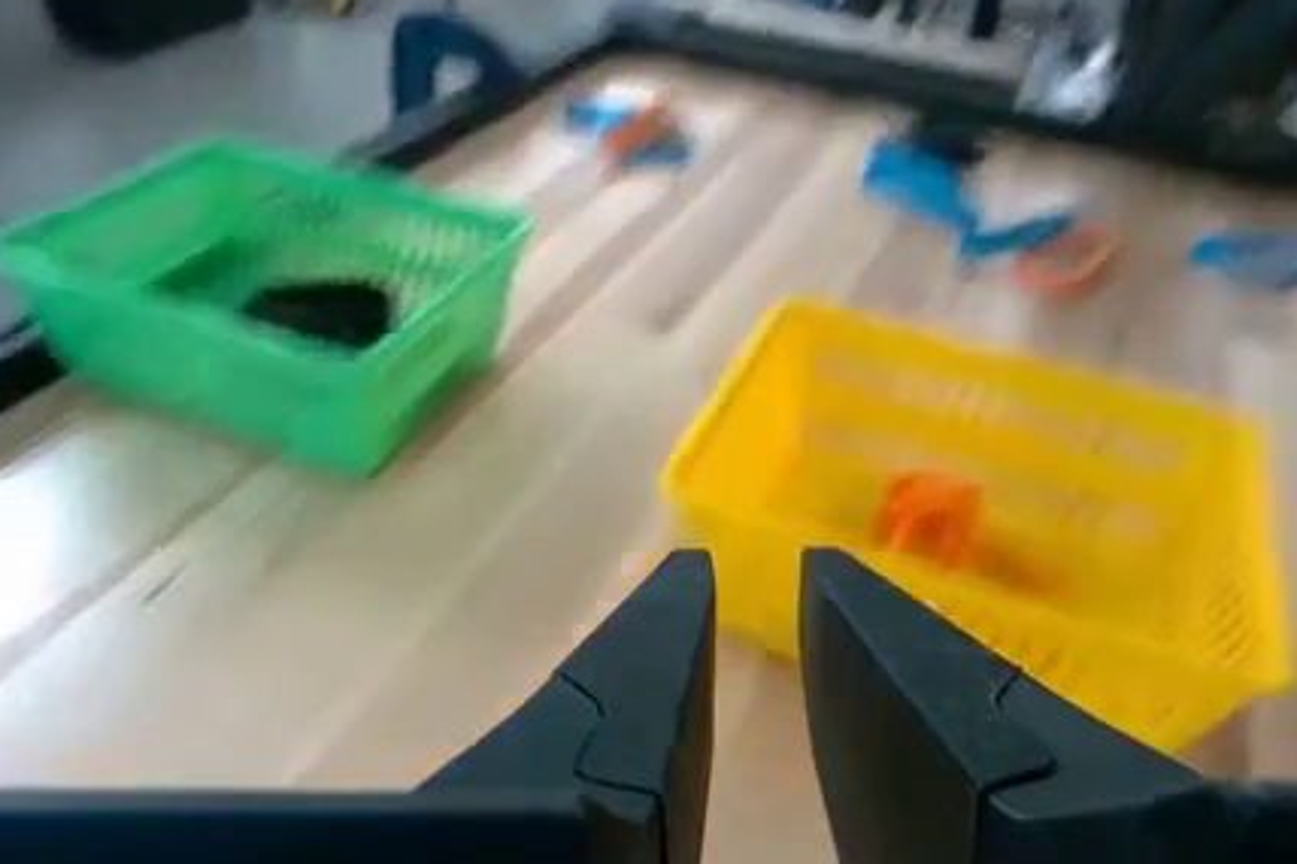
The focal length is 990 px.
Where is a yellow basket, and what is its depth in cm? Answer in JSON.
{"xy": [1004, 516], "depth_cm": 32.8}
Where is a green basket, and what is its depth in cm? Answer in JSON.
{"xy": [262, 292], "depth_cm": 37.1}
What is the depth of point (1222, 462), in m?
0.292
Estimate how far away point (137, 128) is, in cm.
271.2
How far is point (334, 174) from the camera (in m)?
0.382
